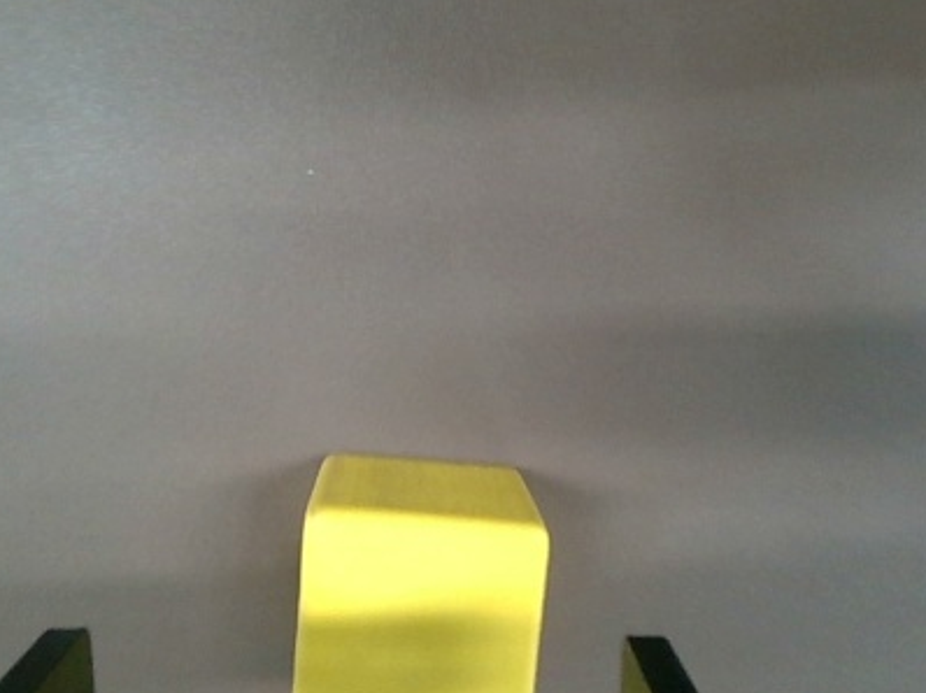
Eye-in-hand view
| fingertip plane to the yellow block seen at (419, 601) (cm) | 1.9 |
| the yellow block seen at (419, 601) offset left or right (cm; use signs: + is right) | 1.0 |
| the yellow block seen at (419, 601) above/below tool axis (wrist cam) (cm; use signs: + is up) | 0.3 |
